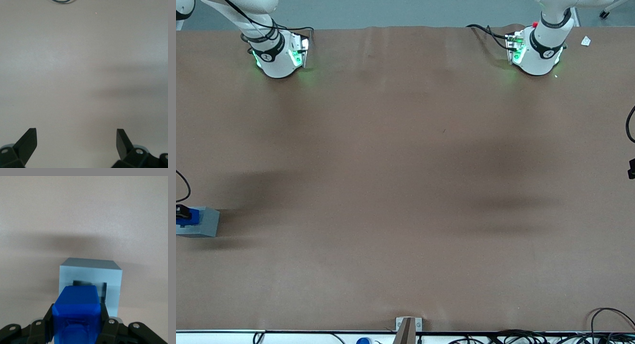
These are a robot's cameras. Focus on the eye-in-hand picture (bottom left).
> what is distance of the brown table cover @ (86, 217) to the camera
0.260 m.
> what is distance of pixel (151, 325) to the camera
0.287 m.
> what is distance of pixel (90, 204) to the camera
0.256 m.
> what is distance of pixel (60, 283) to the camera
0.200 m.
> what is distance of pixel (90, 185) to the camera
0.251 m.
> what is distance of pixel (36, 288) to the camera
0.286 m.
